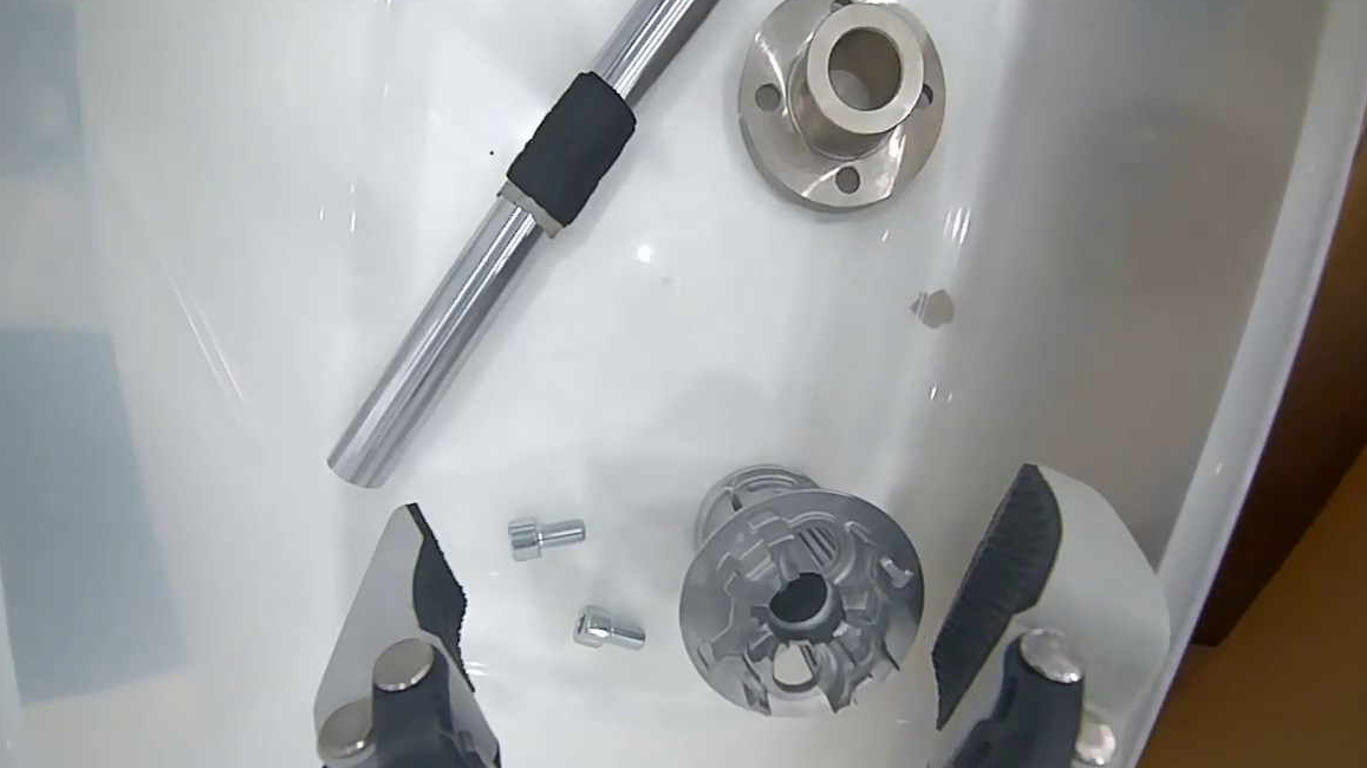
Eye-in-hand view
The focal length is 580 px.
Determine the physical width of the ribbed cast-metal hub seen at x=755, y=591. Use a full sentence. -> The real width of the ribbed cast-metal hub seen at x=755, y=591 is roughly 1.9 inches.
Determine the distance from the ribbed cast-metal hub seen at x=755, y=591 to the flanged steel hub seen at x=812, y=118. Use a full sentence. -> Measured point to point, the ribbed cast-metal hub seen at x=755, y=591 and the flanged steel hub seen at x=812, y=118 are 4.6 inches apart.
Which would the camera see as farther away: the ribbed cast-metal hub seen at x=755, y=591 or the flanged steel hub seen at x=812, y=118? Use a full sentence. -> In terms of distance to the camera, between the ribbed cast-metal hub seen at x=755, y=591 and the flanged steel hub seen at x=812, y=118 the larger belongs to the flanged steel hub.
